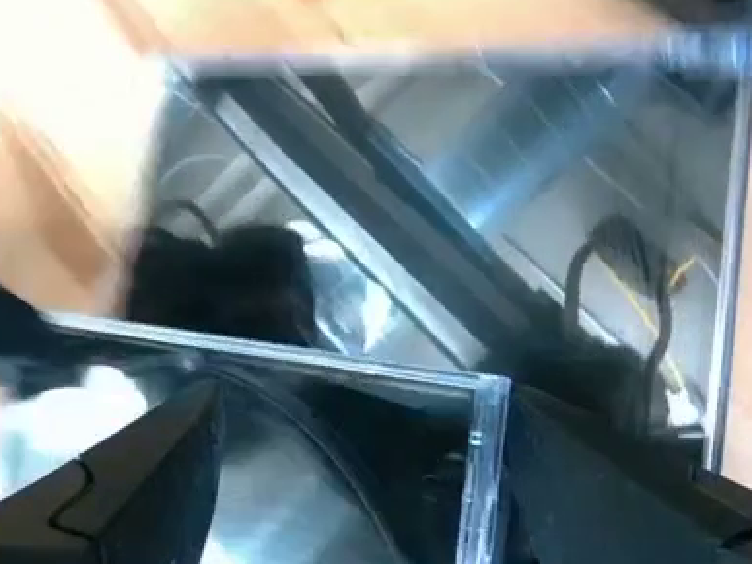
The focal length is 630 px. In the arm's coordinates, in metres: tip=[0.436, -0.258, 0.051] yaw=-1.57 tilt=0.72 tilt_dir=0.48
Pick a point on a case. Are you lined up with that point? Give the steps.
Case: at (471, 436)
Going straight down, the gripper lands at: (406, 427)
Gap right in the image ≈ 0.013 m
Gap up in the image ≈ -0.002 m
Image right, in the arm's axes = (cos(yaw), sin(yaw)) = (cos(-1.57), sin(-1.57)) = (0.001, -1.000)
Image up, in the arm's axes = (-sin(yaw), cos(yaw)) = (1.000, 0.001)
Move = gap right × image right + gap up × image up = 0.013 × (0.001, -1.000) + (-0.002) × (1.000, 0.001) = (-0.002, -0.013) m
Goal = tip + move = (0.436, -0.258) + (-0.002, -0.013) = (0.434, -0.271) m
Distance to move = √((-0.002)² + (-0.013)²) = 0.013 m
Lined up (within 0.02 m)? 0.013 < 0.02, so yes
